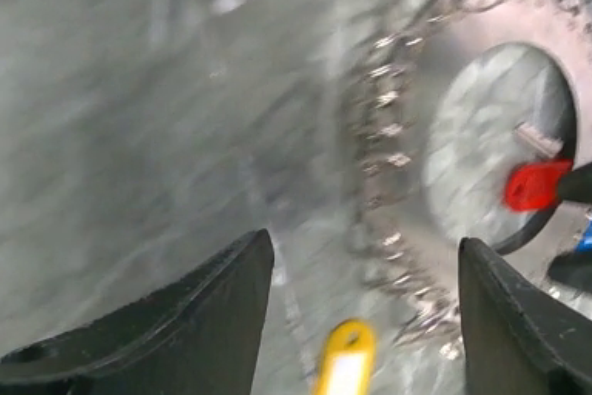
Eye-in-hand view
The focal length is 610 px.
the yellow-tagged key at (338,394) L/R: Left
distance camera to the yellow-tagged key at (338,394): 21.3 centimetres
the red key at (531,187) fingertip range: 12.6 centimetres
